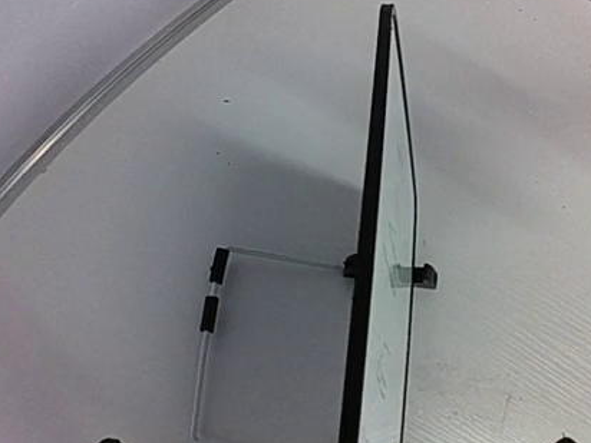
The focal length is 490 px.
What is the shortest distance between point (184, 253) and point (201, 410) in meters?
0.13

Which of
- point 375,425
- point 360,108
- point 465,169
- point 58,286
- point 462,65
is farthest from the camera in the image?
point 462,65

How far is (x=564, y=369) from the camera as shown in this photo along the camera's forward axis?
349 mm

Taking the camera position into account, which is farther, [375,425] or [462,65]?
[462,65]

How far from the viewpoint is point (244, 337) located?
14.45 inches

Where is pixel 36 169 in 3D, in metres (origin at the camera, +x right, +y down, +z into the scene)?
(-0.258, -0.050, 0.439)

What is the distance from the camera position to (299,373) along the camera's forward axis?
35.5 centimetres

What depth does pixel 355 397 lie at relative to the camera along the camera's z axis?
0.450ft

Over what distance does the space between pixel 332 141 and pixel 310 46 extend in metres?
0.13

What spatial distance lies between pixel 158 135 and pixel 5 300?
0.21 metres

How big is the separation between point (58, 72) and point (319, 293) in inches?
13.39

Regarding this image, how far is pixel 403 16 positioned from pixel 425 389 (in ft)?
1.36

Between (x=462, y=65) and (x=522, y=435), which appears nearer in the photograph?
(x=522, y=435)

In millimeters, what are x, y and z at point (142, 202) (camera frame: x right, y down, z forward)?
(-136, -16, 420)

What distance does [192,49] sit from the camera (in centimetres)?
50.5

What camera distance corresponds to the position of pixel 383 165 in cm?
17.6

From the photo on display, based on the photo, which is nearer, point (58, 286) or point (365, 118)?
point (58, 286)

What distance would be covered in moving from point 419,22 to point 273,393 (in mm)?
435

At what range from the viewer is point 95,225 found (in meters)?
0.41

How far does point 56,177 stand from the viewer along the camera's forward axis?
433mm

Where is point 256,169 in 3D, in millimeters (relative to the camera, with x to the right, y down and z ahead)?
(-35, -46, 435)

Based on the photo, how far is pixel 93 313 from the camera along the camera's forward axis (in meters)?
0.38

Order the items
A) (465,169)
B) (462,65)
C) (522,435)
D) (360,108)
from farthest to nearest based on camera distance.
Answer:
(462,65) > (360,108) > (465,169) > (522,435)
